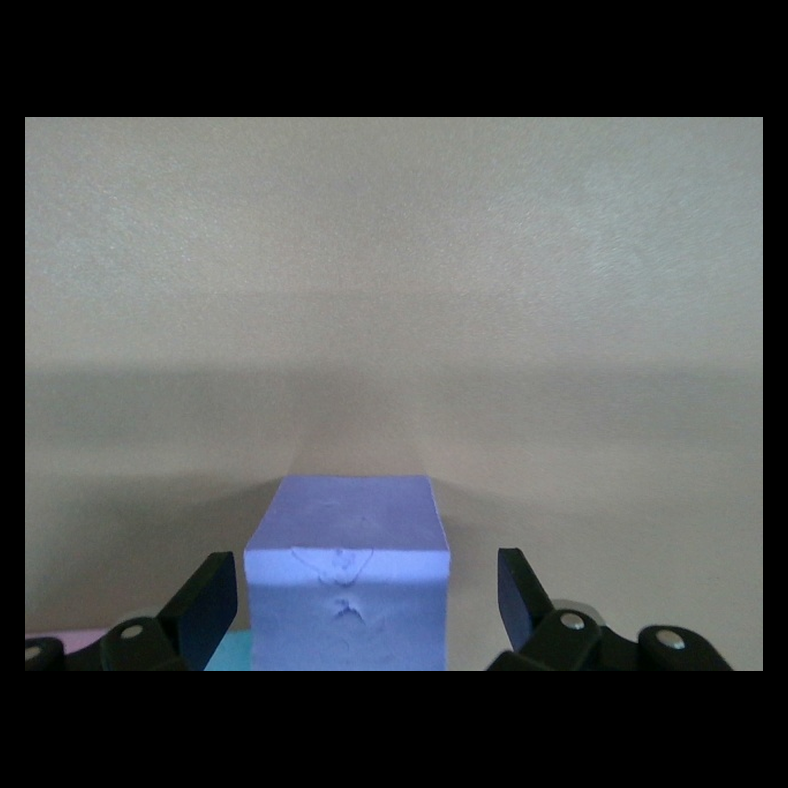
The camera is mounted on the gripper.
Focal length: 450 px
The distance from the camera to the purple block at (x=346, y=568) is 4.8 inches.
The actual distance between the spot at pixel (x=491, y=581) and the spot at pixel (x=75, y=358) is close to 7.7 inches.
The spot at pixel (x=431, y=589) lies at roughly 5.0 inches from the camera.
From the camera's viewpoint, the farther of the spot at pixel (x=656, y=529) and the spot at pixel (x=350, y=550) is the spot at pixel (x=656, y=529).
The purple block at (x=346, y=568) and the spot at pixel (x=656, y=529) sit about 5.8 inches from each other.
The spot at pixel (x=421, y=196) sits 6.5 inches from the camera.
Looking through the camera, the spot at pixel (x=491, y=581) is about 7.7 inches away.
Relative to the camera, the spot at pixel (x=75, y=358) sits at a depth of 6.8 inches.
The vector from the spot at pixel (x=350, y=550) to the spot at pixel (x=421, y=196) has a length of 5.0 inches.
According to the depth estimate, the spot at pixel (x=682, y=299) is 7.0 inches from the camera.
